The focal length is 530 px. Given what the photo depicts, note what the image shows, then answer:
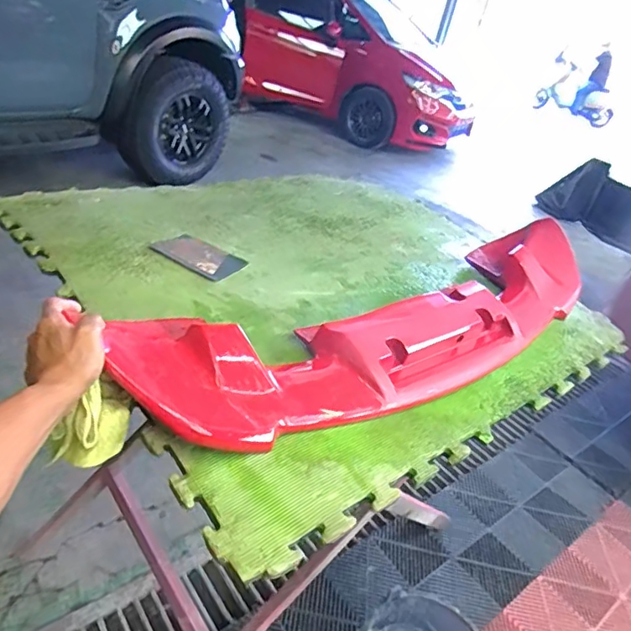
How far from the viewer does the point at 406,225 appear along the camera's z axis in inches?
51.22

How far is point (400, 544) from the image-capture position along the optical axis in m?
1.64

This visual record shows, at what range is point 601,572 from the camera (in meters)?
1.67

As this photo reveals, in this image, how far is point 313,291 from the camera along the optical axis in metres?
0.97

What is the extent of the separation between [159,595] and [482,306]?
3.850ft

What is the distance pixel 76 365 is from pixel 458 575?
1.44 meters

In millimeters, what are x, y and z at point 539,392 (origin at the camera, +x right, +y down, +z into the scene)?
(384, 132, 912)

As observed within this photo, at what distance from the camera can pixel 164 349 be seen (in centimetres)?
64.6

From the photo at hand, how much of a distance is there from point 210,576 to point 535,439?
4.476ft

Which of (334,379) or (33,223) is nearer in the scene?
(334,379)

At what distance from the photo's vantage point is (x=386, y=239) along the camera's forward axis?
4.032 ft

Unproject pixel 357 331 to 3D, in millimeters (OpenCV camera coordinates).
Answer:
(64, 25, 802)

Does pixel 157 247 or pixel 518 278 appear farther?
pixel 518 278

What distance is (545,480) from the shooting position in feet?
6.43

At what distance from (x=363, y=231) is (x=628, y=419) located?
6.010 feet

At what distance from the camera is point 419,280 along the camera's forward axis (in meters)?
1.11

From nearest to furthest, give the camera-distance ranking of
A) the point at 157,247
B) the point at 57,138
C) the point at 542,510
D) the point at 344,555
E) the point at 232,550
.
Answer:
the point at 232,550, the point at 157,247, the point at 344,555, the point at 542,510, the point at 57,138

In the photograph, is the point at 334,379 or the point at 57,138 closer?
the point at 334,379

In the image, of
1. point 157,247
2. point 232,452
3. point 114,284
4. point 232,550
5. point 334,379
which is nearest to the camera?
point 232,550

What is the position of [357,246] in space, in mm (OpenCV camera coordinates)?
(94, -154, 1179)

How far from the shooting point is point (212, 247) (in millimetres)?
1011

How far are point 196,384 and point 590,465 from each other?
1.95m

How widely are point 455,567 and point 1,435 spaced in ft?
4.94
